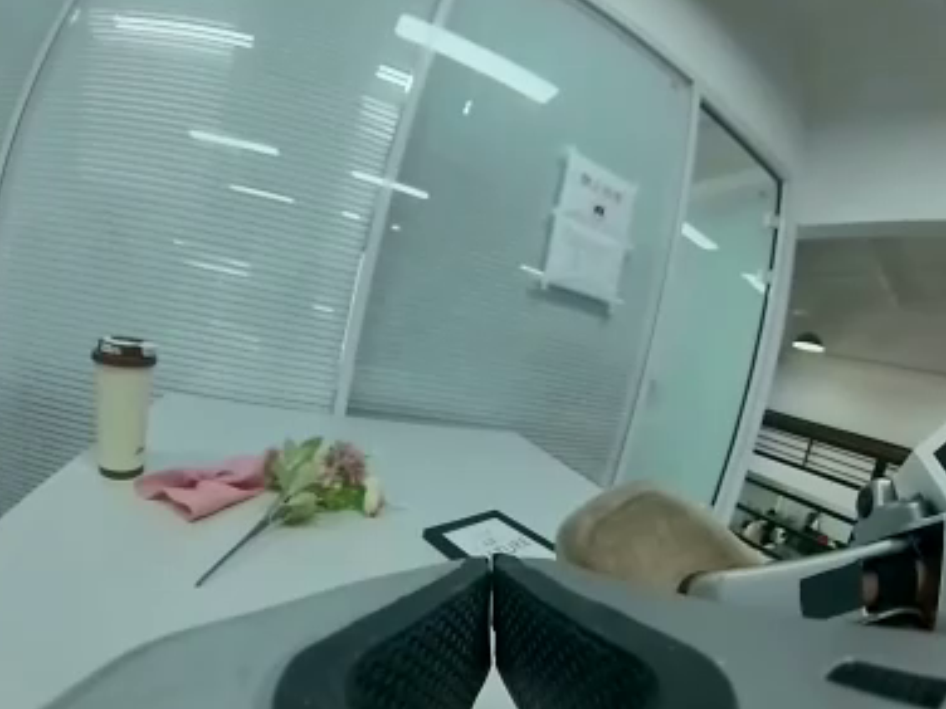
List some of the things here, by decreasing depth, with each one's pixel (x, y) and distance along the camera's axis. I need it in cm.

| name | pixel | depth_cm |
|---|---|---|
| white paper sign | [579, 260] | 121.2 |
| white paper sign | [595, 197] | 119.0 |
| black framed tablet | [489, 534] | 52.8 |
| flower bouquet | [310, 478] | 45.8 |
| pink cloth | [197, 494] | 40.9 |
| beige chair | [642, 534] | 17.8 |

